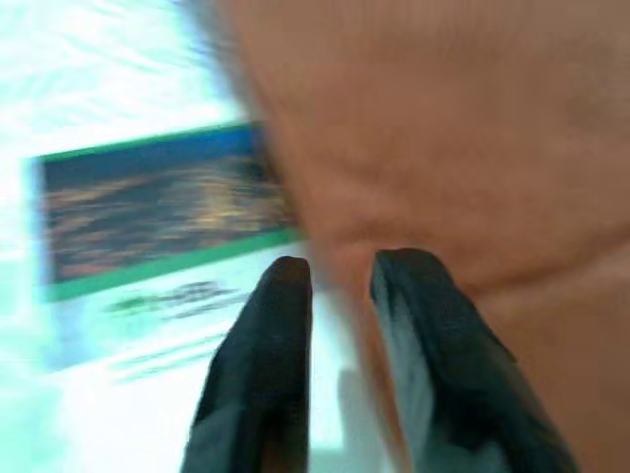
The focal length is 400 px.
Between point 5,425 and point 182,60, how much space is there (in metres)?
0.229

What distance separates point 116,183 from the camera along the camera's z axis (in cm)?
22.4

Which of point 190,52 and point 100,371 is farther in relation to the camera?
point 190,52

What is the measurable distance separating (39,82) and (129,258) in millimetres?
144

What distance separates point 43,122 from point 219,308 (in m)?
0.161

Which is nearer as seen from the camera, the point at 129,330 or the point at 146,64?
the point at 129,330

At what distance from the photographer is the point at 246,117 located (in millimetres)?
252

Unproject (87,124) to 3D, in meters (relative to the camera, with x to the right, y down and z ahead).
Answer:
(-0.140, -0.068, 0.240)

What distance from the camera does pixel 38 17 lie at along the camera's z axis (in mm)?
278

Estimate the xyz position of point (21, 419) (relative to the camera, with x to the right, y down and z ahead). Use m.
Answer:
(-0.127, 0.079, 0.170)

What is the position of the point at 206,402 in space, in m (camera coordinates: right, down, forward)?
(-0.017, 0.025, 0.059)

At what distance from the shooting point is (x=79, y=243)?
0.673 feet

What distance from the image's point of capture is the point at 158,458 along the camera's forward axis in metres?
0.170

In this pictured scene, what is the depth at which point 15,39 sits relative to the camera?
0.871ft

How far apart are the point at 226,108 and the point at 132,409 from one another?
7.02 inches

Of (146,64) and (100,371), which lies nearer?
(100,371)

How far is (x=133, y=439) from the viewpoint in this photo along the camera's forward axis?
17.2 cm

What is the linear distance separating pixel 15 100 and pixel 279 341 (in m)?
0.274

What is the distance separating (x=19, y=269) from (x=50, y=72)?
139mm

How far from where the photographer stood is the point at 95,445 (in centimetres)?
16.9

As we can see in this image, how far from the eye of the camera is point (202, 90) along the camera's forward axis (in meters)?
0.261
